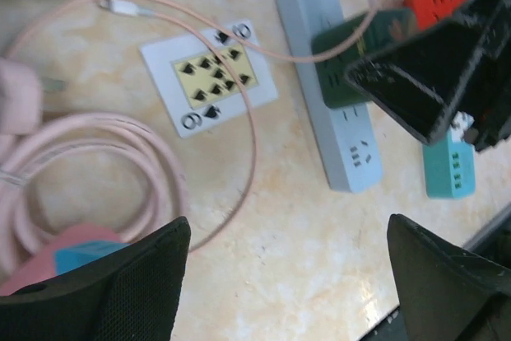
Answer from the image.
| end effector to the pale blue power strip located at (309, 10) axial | 0.194 m. |
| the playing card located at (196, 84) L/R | Left. |
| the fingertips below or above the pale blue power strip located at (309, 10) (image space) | Below. |
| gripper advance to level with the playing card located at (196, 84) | 0.125 m. |
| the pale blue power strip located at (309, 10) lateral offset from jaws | Right: 0.014 m. |
